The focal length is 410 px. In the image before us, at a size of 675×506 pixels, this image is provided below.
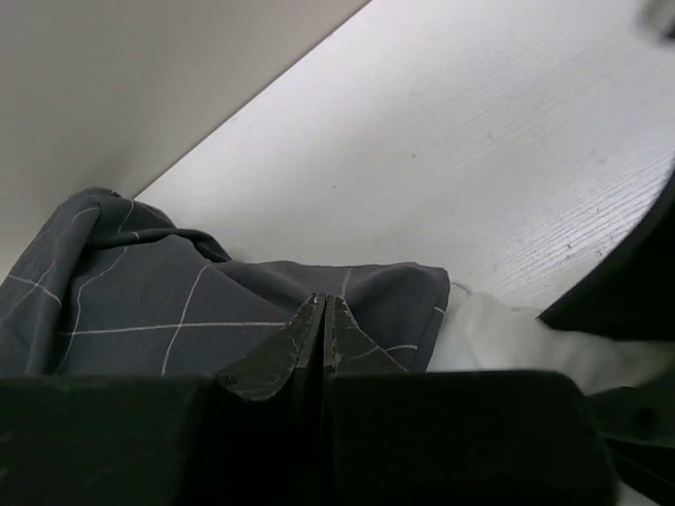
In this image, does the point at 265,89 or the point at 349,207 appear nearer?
the point at 349,207

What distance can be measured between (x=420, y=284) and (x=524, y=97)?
0.20 metres

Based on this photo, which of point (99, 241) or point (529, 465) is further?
point (99, 241)

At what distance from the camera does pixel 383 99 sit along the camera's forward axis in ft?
1.19

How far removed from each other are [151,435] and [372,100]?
37.2cm

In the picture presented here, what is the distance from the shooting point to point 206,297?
0.788ft

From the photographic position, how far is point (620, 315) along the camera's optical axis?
0.584 ft

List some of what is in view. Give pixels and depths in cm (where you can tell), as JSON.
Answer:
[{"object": "pillow", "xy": [496, 337]}, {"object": "pillowcase", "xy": [158, 295], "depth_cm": 25.5}]

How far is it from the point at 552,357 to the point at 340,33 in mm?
345

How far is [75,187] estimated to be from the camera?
0.44m

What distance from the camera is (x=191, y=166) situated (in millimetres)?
454

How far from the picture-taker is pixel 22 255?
1.082ft

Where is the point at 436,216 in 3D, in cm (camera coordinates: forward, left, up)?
(32.6, -7.5, 3.3)

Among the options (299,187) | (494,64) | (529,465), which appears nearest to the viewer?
(529,465)

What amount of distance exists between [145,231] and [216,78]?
17.4cm

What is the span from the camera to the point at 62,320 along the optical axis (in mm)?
267

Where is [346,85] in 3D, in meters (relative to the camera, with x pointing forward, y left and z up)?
(0.381, -0.006, 0.160)

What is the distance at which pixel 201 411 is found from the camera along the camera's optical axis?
0.120 ft
